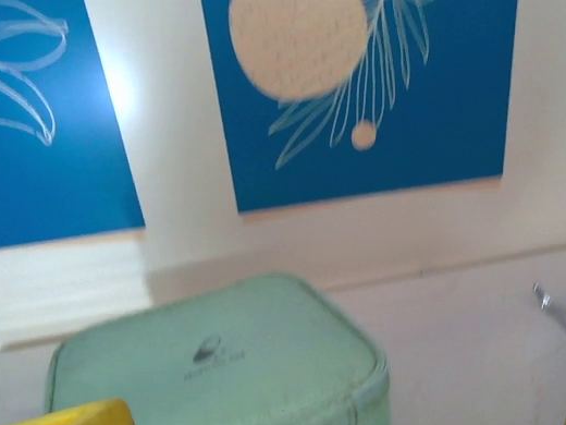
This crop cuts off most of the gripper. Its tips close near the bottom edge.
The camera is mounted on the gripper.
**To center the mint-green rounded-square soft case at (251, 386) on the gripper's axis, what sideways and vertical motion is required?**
7.2 cm left; 15.8 cm down

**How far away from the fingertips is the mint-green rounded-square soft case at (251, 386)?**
25.4 cm

